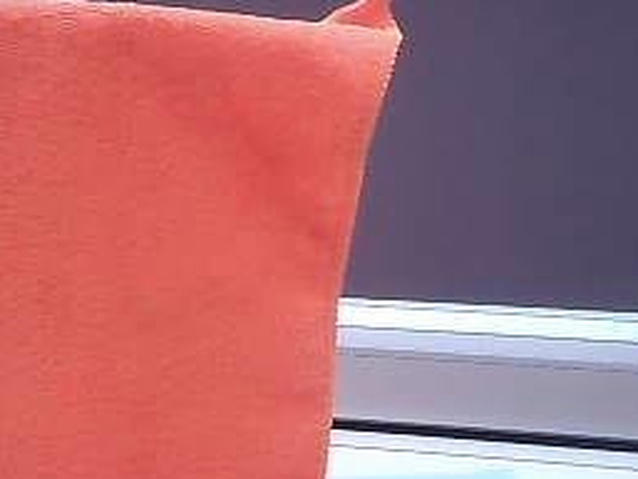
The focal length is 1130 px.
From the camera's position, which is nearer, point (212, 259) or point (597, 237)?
point (212, 259)

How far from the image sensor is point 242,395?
363 mm

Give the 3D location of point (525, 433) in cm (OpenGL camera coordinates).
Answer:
(10.0, -9.5, -55.1)

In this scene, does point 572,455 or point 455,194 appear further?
point 455,194

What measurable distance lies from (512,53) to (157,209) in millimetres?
309

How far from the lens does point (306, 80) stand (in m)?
0.35

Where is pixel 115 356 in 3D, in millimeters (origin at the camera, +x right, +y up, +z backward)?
(-64, -37, -354)

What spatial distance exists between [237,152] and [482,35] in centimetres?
28.6

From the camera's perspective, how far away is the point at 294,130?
354 mm

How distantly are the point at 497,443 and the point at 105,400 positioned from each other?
0.25 m

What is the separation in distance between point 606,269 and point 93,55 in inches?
14.92

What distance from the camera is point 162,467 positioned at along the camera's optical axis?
35.6cm

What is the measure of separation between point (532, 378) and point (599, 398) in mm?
37

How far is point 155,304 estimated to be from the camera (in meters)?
0.35

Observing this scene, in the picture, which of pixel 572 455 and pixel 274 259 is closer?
pixel 274 259

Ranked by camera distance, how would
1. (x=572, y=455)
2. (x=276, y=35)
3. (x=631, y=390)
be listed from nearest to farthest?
(x=276, y=35), (x=572, y=455), (x=631, y=390)

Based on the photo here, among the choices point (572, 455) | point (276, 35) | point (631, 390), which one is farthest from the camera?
point (631, 390)

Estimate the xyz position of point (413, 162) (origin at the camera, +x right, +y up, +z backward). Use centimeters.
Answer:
(5.3, 4.3, -63.5)

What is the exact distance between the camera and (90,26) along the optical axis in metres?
0.35

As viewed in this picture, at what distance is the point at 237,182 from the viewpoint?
0.36m

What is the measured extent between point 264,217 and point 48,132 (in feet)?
0.24

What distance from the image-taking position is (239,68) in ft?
1.15

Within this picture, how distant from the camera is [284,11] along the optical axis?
0.62m
